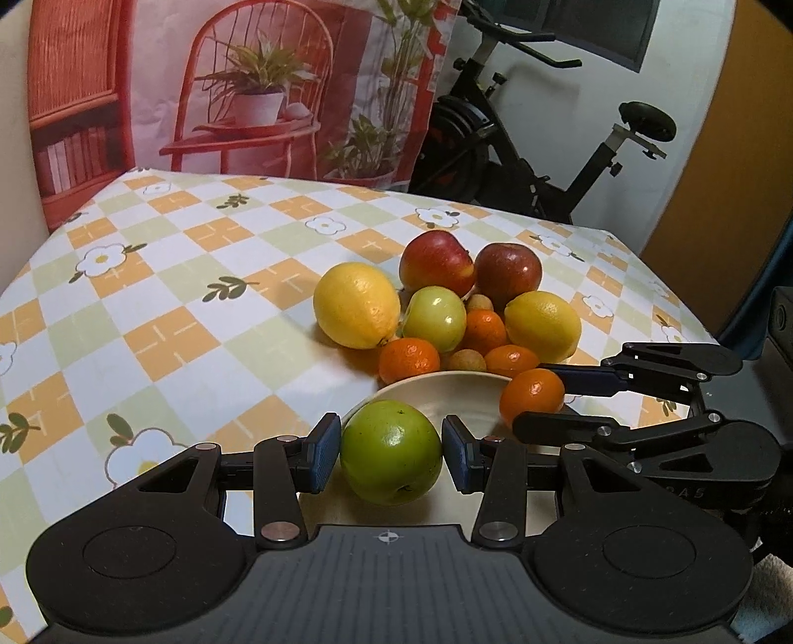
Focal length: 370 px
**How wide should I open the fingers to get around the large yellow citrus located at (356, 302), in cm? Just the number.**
5.5

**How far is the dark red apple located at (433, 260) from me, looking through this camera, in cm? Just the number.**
26.9

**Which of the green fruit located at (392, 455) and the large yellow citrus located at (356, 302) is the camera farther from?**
large yellow citrus

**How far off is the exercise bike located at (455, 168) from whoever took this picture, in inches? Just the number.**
51.8

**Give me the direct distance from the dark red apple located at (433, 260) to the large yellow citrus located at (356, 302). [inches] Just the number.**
3.1

